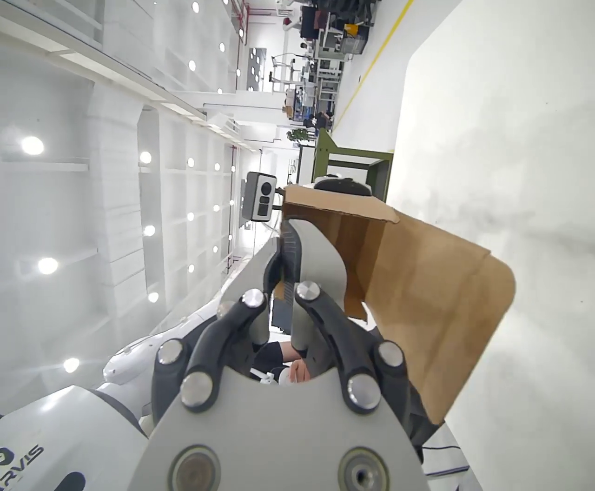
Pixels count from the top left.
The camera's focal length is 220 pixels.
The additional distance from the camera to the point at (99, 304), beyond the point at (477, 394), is 3.65 m.
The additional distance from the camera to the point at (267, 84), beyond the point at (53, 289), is 2.99 m.
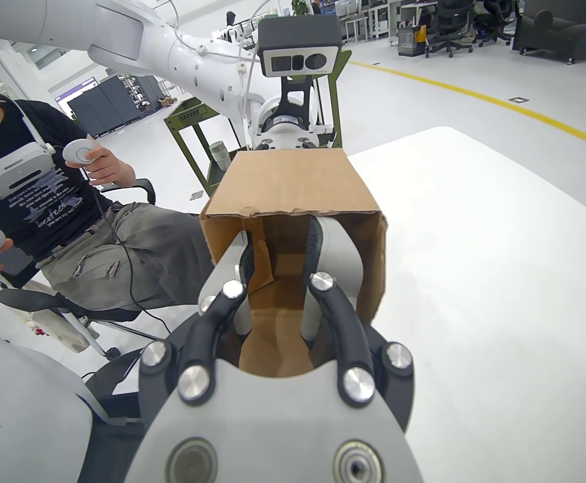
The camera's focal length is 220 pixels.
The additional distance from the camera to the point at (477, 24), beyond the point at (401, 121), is 0.89 m.
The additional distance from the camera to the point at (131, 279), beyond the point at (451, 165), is 0.16 m.
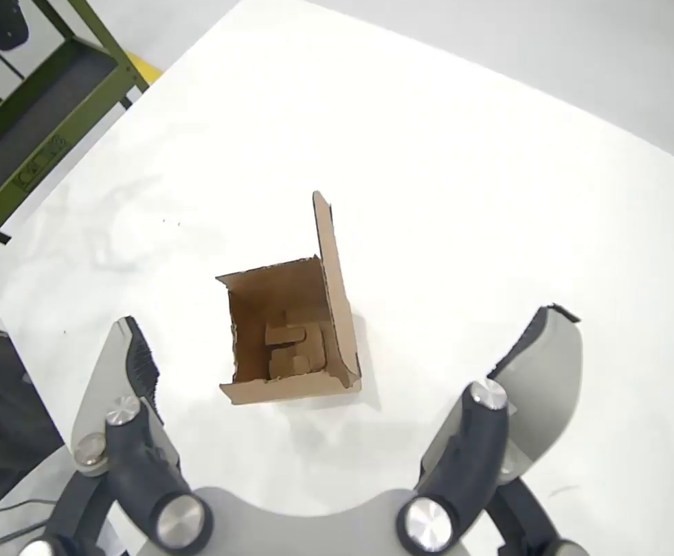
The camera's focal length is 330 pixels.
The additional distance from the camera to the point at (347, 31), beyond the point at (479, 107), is 0.07 m.
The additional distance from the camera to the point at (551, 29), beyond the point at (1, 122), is 0.39 m.
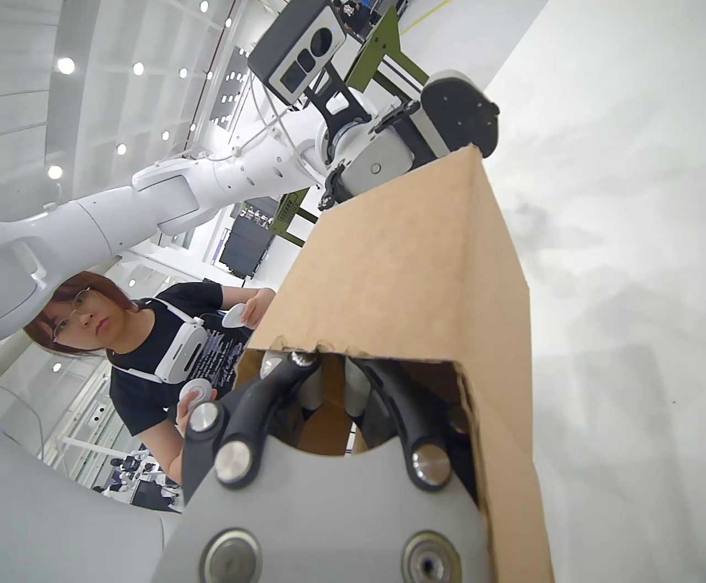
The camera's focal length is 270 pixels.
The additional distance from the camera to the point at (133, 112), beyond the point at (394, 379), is 4.16 m.
